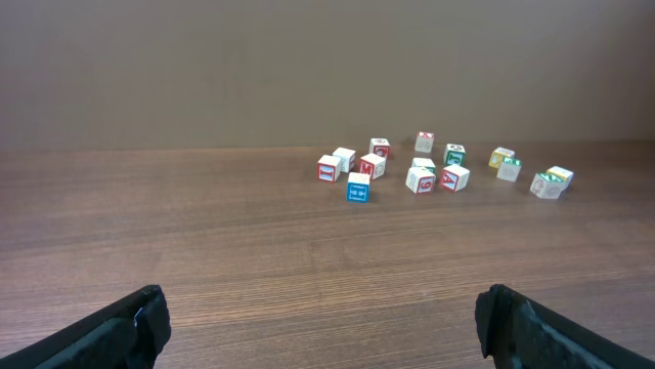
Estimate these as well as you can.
Input: From the camera's perspective, if the gripper moves sideways to knock the red-printed cube at (419, 181) aside, is the gripper side farthest from the red-printed cube at (419, 181) its left or right?
Output: left
Input: Which word, left or right, makes 'the red-printed cube at (419, 181) is not to the ___ of the gripper' false from the camera's view?
Output: right
